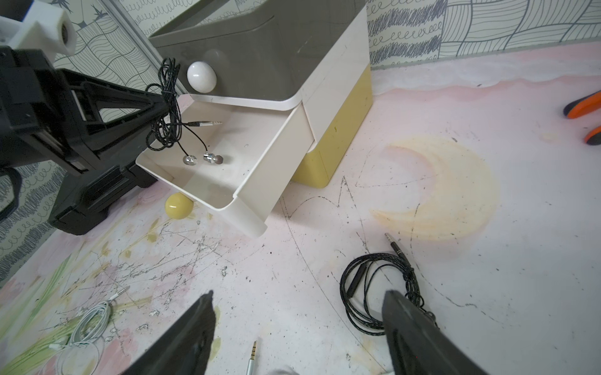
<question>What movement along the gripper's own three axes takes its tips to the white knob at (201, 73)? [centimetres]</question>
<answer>10.2 centimeters to the left; 8.6 centimeters up; 17.8 centimeters forward.</answer>
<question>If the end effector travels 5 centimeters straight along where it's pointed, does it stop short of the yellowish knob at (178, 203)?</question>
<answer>Yes.</answer>
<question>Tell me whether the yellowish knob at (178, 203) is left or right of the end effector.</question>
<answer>Left.</answer>
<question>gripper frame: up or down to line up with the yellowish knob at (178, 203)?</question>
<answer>Down.</answer>
